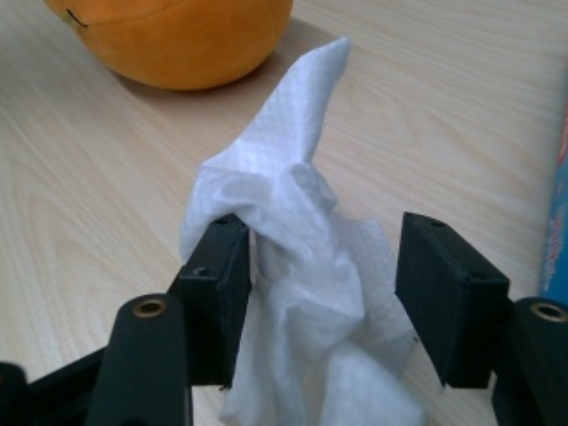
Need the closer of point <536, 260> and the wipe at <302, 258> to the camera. the wipe at <302, 258>
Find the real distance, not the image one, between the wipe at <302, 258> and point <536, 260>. ~11.1 centimeters
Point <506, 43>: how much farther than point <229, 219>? ~14.5 centimeters
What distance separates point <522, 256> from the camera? ~15.1 centimeters
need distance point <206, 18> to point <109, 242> ~12.2 centimeters
